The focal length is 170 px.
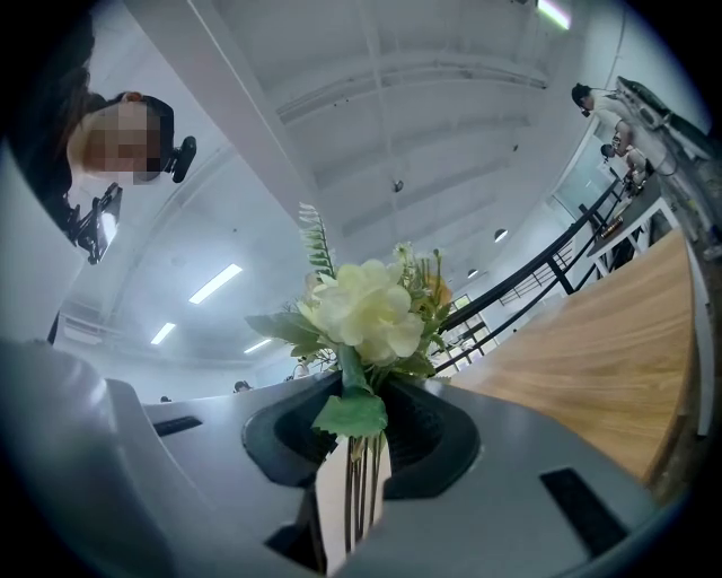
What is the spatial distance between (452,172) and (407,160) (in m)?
1.394

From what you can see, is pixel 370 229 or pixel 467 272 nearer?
pixel 370 229

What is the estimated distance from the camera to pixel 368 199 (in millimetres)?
3084

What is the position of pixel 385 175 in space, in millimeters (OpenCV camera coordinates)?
(430, -2045, 2756)

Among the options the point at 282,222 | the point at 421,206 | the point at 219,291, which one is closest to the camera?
the point at 282,222

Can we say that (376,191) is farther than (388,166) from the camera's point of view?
Yes

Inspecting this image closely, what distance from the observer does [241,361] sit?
216.35 inches

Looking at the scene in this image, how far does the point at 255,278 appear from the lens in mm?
3441

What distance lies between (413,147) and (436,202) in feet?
5.789

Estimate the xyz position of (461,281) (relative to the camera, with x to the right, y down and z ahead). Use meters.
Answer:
(4.658, -0.301, 7.251)

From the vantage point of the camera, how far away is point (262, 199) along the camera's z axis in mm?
2194

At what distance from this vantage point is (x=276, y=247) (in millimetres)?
3095

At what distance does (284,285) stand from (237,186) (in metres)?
2.647

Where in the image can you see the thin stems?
[357,495]

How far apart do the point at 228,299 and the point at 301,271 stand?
1.914 metres

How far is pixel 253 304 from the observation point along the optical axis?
158.39 inches

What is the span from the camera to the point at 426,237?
4.959 m

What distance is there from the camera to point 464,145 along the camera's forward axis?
8.509 ft
